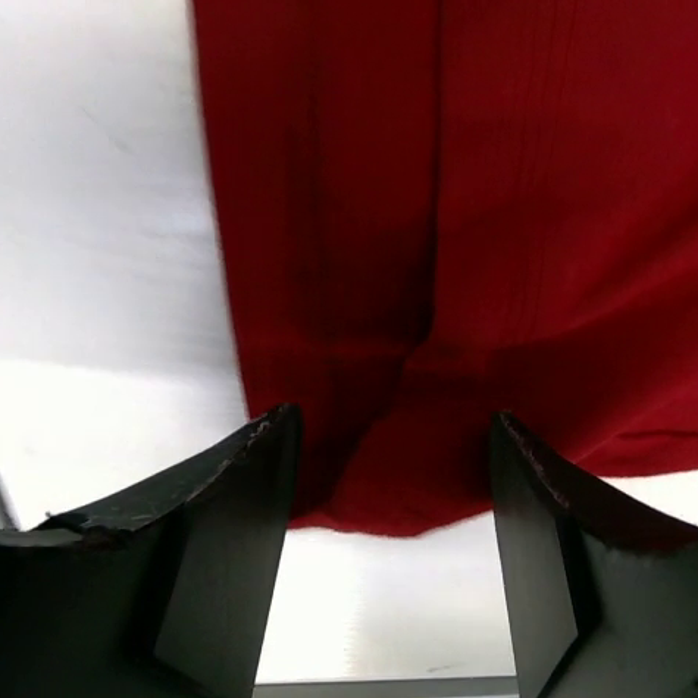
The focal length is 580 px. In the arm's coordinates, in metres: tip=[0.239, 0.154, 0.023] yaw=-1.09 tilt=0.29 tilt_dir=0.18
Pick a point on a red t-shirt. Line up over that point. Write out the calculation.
Red t-shirt: at (588, 216)
Going straight down, the gripper lands at: (389, 406)
Gap right in the picture ~ 0.046 m
Gap up in the picture ~ 0.052 m
Picture right, in the arm's axes = (cos(yaw), sin(yaw)) = (cos(-1.09), sin(-1.09)) = (0.462, -0.887)
Picture up, in the arm's axes = (-sin(yaw), cos(yaw)) = (0.887, 0.462)
Move = gap right * picture right + gap up * picture up = 0.046 * (0.462, -0.887) + 0.052 * (0.887, 0.462) = (0.067, -0.017) m
Target = tip + move = (0.239, 0.154) + (0.067, -0.017) = (0.306, 0.137) m
Distance to move = sqrt(0.067**2 + (-0.017)**2) = 0.069 m
Already lined up (within 0.02 m)? 0.069 >= 0.02, so no
